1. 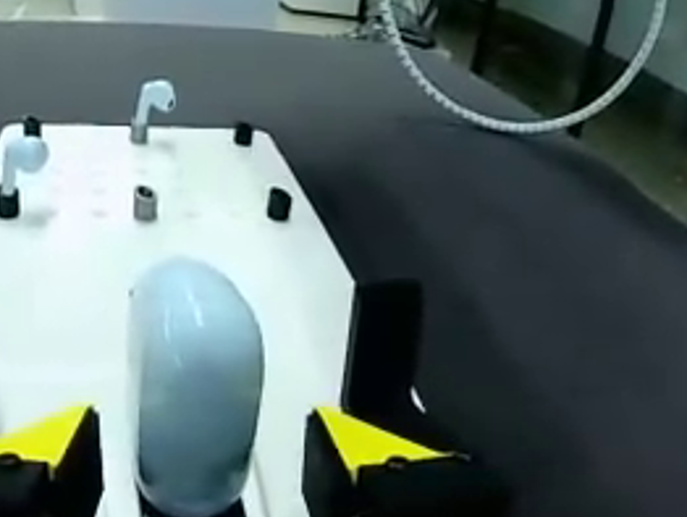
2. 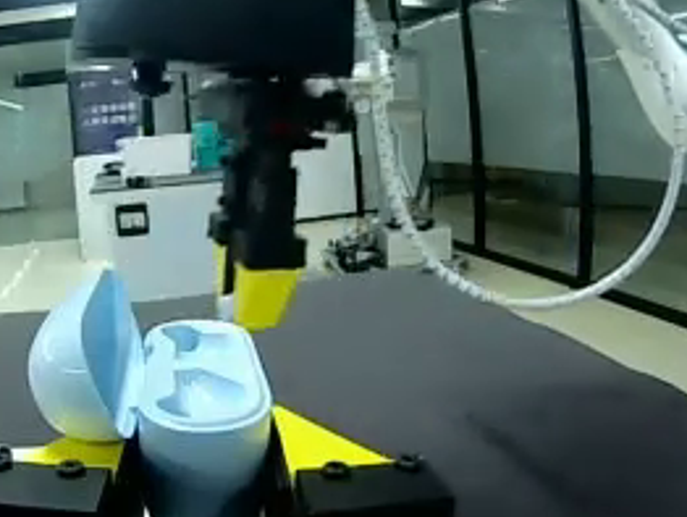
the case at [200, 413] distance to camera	95 mm.
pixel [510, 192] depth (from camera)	3441 mm.
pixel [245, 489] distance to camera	98 mm.
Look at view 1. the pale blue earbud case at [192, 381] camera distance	85 mm.
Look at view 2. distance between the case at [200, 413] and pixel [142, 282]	2562 mm.
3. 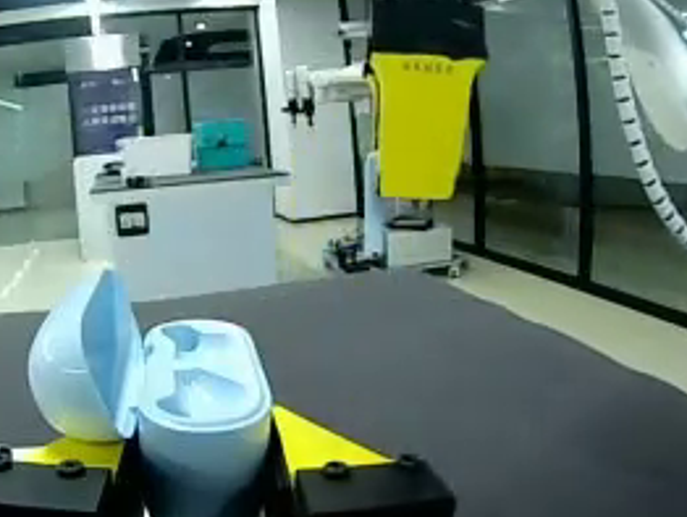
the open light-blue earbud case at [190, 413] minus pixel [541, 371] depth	-348 mm.
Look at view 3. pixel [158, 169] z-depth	2863 mm.
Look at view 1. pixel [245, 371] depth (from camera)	89 mm.
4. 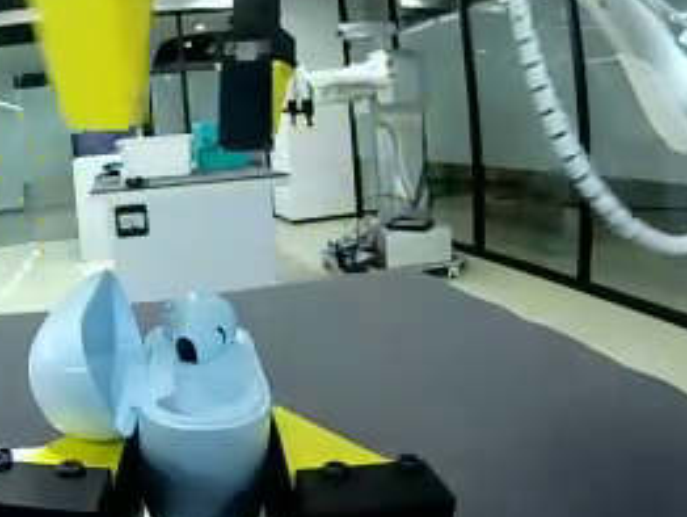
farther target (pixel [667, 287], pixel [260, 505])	Pixel [667, 287].
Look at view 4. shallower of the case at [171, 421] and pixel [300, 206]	The case at [171, 421].
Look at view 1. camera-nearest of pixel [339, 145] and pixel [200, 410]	Pixel [200, 410].
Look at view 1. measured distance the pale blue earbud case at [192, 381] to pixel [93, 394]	82 mm.
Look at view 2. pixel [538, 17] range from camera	2939 mm.
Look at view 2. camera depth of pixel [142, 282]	2486 mm.
